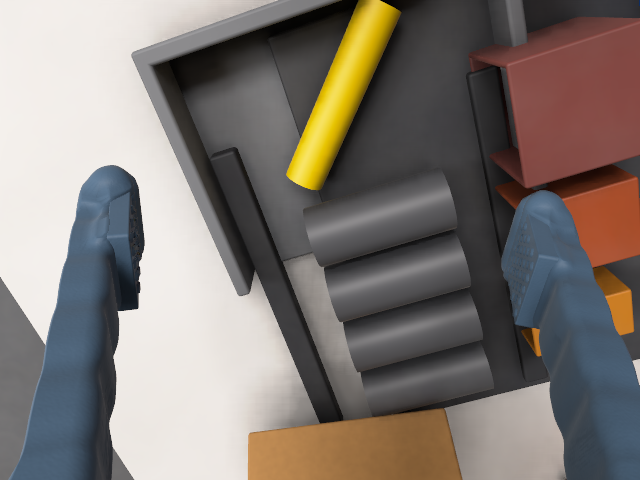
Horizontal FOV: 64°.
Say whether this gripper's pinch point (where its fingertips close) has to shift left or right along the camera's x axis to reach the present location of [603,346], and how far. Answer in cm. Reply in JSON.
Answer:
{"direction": "right", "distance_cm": 5.9}

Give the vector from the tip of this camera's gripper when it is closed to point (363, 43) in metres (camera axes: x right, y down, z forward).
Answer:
(0.018, -0.089, 0.073)

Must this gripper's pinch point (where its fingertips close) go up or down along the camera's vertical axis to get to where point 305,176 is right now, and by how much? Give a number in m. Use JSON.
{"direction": "up", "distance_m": 0.027}

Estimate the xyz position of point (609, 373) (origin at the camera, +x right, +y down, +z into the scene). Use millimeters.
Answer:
(60, 27, 105)

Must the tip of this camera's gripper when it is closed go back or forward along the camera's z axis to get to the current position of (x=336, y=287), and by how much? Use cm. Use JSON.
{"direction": "forward", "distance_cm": 11.8}

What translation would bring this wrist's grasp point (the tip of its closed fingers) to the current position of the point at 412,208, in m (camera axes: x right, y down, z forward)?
(0.047, -0.010, 0.096)

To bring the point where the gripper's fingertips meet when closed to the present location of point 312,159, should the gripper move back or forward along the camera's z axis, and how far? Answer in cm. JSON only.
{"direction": "forward", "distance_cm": 9.7}

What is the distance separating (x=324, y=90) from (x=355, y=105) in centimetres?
1.8

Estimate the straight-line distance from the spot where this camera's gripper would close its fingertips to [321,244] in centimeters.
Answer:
10.3

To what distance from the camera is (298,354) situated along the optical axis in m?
0.346

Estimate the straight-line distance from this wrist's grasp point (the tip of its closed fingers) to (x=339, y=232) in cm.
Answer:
10.1

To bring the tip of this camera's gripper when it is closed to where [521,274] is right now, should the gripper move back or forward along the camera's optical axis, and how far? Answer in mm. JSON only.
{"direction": "back", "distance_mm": 23}

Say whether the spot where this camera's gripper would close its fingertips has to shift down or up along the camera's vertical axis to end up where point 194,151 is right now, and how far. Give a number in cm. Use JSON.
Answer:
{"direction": "up", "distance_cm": 4.0}

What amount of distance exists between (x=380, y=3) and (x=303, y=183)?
9.7 cm

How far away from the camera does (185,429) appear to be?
0.394 m

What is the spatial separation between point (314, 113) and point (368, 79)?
3.3cm

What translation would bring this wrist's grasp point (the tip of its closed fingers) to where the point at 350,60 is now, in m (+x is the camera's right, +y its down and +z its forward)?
(0.012, -0.082, 0.077)

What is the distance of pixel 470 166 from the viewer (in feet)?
0.982

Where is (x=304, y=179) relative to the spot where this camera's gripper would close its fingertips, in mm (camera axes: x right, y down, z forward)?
(-12, -26, 101)

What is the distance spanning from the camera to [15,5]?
27.0 centimetres
